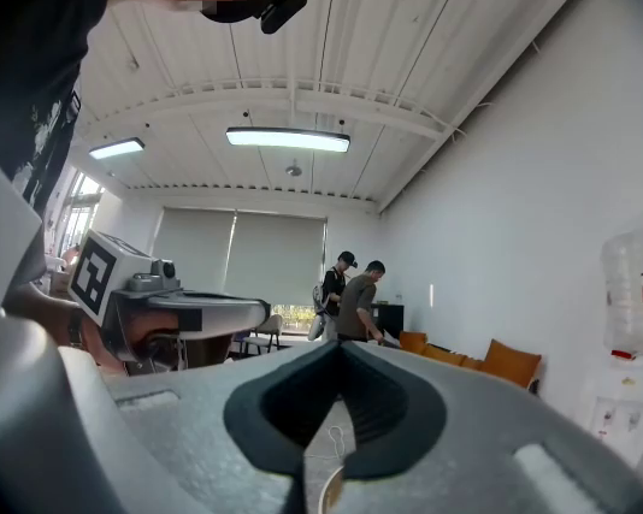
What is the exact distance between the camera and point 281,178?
9.960 feet

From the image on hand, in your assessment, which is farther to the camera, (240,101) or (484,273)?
(240,101)

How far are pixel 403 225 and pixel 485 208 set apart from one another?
154.1cm

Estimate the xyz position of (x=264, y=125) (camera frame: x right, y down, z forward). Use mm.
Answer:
(-727, -1592, 1885)

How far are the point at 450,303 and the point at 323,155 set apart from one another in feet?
8.19

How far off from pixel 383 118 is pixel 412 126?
327mm

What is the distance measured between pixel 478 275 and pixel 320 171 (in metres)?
2.58

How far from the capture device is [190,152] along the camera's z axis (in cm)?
228.3

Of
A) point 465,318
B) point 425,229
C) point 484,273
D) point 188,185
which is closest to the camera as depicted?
point 484,273

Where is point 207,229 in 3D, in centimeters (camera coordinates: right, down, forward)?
(-242.4, -57.0, 353.0)

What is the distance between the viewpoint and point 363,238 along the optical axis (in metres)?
3.53

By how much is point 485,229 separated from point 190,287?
4.66 m

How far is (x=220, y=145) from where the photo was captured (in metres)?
2.19

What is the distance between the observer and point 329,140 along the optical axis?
162.7cm

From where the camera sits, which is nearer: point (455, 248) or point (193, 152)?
point (455, 248)

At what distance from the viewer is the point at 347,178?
2906mm

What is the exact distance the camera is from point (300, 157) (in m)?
2.46

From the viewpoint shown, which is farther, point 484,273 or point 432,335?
point 432,335

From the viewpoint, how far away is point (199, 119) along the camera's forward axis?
1706 millimetres

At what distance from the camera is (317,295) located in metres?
2.65

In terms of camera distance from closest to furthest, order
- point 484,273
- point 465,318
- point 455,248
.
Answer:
point 484,273 → point 465,318 → point 455,248

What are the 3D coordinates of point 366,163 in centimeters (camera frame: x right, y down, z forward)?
(66.0, -140.8, 245.9)

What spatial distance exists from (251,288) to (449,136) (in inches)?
155.17
